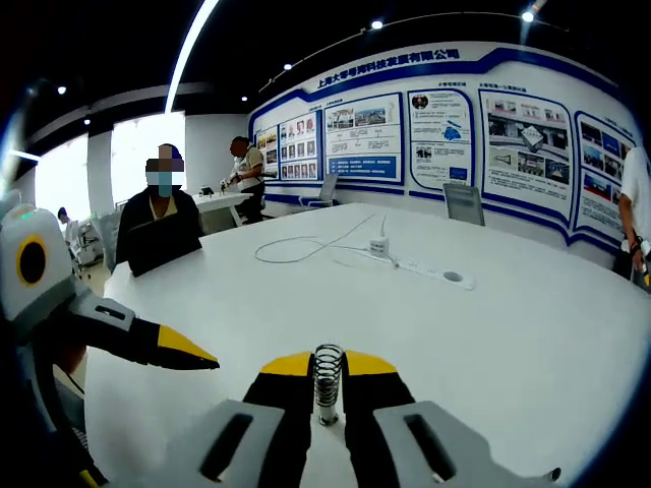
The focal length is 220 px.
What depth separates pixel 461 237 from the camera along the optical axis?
600 millimetres

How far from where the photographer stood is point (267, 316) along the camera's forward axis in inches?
10.71

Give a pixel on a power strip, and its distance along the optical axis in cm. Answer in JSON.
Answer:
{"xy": [407, 266], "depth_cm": 40.9}

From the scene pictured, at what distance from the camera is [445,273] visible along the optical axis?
1.221ft

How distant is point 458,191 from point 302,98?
9.245ft

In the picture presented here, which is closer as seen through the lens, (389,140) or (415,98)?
(415,98)

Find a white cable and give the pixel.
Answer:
(306,247)

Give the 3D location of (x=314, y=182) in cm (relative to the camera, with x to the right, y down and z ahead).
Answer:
(-21.7, -103.7, 308.2)

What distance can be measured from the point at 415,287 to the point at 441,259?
0.514 ft

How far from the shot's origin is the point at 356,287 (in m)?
0.345

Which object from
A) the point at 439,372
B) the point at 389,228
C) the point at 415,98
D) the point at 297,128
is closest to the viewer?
the point at 439,372

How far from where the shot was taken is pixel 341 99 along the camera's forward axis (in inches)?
89.08

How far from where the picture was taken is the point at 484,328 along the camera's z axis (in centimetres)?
21.9

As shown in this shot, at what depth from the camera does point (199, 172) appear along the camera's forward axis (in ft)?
11.795

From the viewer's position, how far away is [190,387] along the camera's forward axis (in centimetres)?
14.8

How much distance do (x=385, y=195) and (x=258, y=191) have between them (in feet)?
4.880

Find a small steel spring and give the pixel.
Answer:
[326, 375]

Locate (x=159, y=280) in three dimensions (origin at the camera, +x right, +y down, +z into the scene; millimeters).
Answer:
(-370, 62, 354)

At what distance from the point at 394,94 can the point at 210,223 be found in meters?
2.815

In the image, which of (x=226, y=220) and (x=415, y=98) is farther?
(x=226, y=220)
